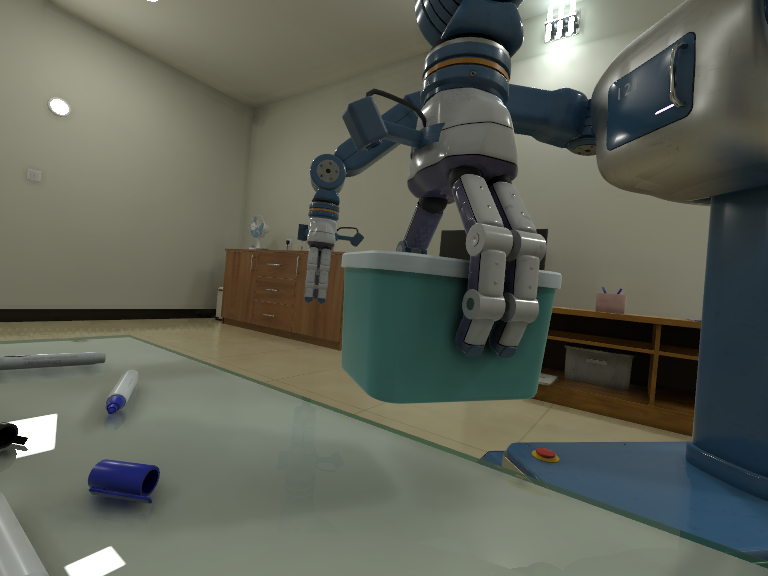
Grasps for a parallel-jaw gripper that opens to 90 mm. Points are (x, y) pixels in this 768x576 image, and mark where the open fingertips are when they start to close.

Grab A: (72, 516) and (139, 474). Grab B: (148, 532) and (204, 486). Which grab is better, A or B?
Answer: A

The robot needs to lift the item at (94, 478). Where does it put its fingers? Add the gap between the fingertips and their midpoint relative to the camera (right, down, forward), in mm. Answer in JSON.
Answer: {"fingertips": [[72, 491], [168, 506]], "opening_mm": 59, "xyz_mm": [-151, 120, 210]}

